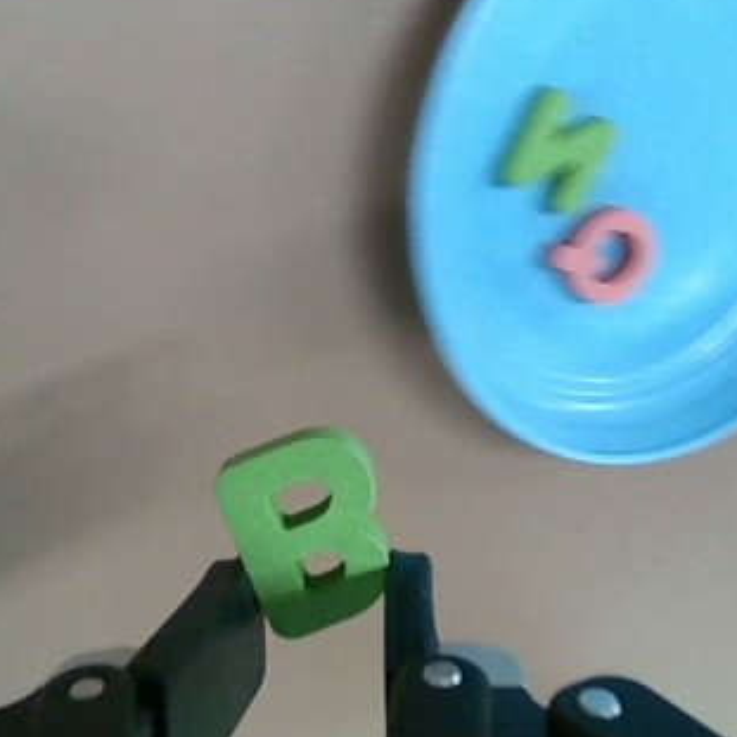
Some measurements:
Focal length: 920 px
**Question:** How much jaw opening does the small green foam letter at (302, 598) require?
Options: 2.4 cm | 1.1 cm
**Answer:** 2.4 cm

